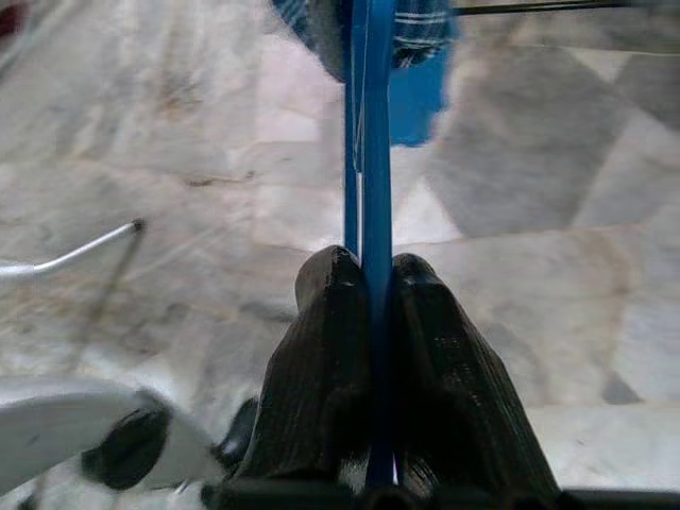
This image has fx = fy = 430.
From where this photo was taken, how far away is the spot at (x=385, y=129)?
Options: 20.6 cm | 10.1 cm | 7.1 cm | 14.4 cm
10.1 cm

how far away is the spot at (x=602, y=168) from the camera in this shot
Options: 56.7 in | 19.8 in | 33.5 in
33.5 in

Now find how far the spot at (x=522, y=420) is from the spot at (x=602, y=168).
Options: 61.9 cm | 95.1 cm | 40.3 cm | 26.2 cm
95.1 cm

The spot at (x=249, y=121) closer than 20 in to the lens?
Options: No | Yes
No

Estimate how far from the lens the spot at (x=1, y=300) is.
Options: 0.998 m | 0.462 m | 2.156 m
0.998 m

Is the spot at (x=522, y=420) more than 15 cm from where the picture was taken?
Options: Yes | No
No

